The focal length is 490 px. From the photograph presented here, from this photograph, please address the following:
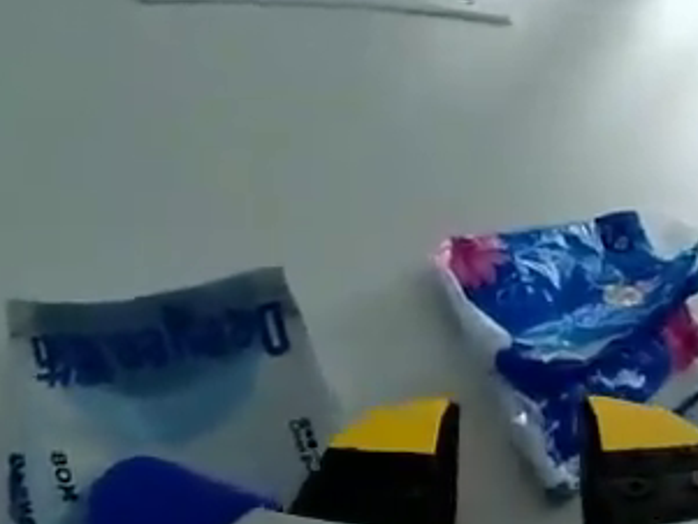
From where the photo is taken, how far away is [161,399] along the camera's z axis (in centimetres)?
13.8

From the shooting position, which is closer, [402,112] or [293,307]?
[293,307]

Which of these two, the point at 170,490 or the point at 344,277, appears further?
the point at 344,277

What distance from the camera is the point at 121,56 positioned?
0.23 metres

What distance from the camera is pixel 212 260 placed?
180 mm

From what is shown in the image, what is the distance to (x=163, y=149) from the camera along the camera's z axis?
0.20 m

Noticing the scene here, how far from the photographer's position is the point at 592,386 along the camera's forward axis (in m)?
0.17

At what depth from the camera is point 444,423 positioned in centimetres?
10.2

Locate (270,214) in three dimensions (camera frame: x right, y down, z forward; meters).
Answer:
(-0.032, -0.018, 0.197)

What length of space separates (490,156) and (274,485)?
18.9 centimetres

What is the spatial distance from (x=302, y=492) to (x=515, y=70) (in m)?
0.30

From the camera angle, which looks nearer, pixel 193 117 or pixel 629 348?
pixel 629 348

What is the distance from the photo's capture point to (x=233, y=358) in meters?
0.15

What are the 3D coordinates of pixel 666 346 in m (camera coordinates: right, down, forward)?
(0.140, 0.044, 0.187)

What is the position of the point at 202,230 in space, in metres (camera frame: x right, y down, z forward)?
(-0.058, -0.010, 0.186)

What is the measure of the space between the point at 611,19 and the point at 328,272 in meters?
0.44

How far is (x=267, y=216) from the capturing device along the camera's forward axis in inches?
7.71

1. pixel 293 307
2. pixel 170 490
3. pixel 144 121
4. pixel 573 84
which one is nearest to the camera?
pixel 170 490

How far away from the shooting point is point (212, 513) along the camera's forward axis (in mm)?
123

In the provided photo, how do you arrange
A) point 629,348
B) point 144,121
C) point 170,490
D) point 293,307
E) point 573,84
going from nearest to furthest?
point 170,490 → point 293,307 → point 629,348 → point 144,121 → point 573,84

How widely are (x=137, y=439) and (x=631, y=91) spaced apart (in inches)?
15.58

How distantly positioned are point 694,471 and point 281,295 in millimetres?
117

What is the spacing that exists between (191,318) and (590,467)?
111 millimetres
